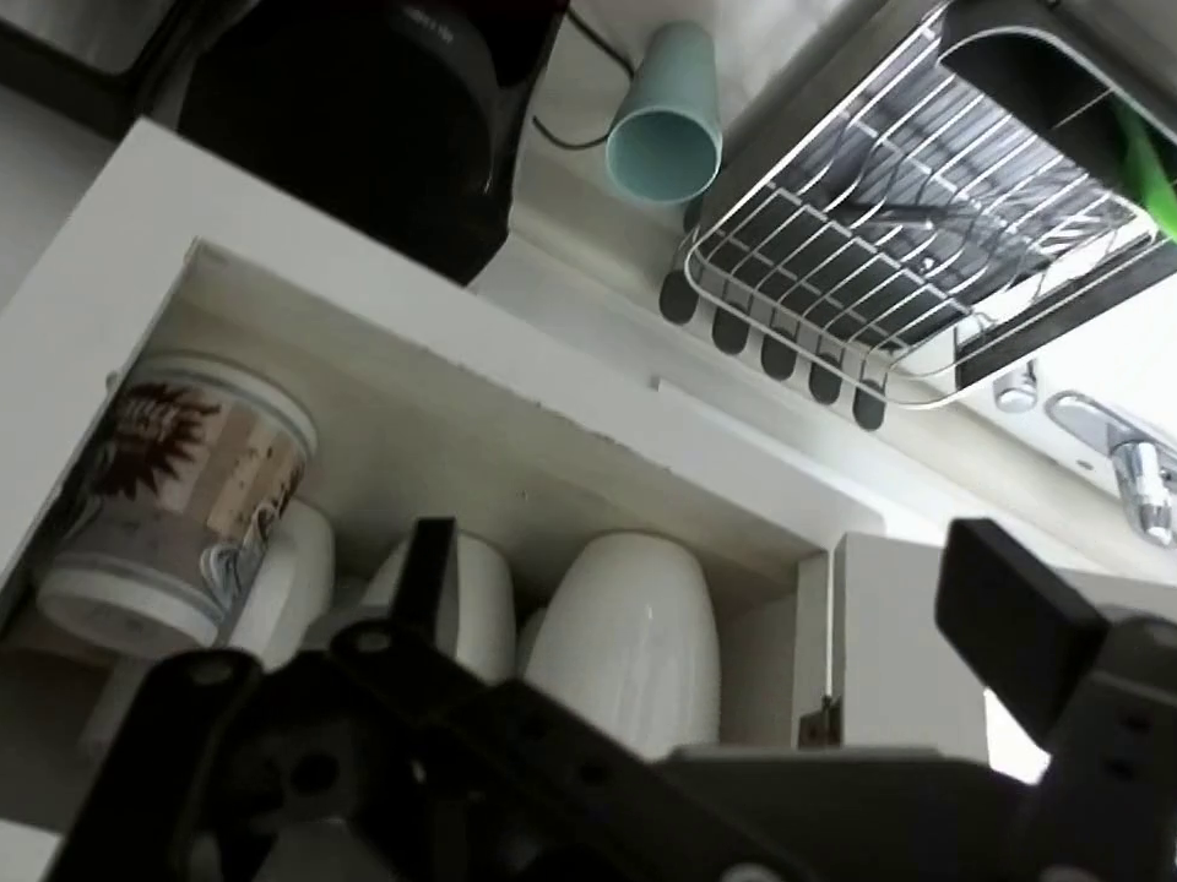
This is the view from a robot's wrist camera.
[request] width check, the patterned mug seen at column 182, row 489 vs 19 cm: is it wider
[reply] No.
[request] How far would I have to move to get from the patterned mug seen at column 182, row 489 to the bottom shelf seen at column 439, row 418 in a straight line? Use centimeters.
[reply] 11.0 cm.
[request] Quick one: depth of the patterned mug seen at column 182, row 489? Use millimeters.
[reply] 371 mm.
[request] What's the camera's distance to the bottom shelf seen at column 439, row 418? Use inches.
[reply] 15.1 in.
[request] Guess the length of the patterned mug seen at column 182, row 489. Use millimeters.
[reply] 125 mm.
